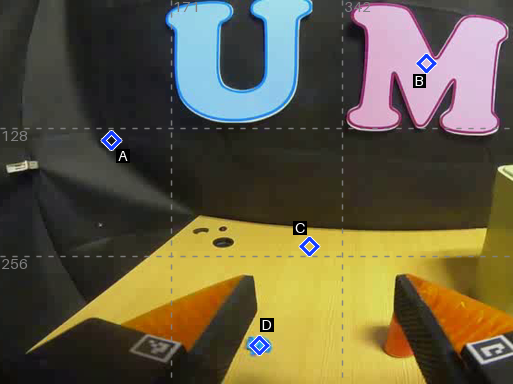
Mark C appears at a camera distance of 72.5 cm.
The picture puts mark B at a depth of 48.5 cm.
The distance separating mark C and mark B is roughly 56.2 cm.
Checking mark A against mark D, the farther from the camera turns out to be mark A.
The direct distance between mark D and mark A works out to 68.0 cm.
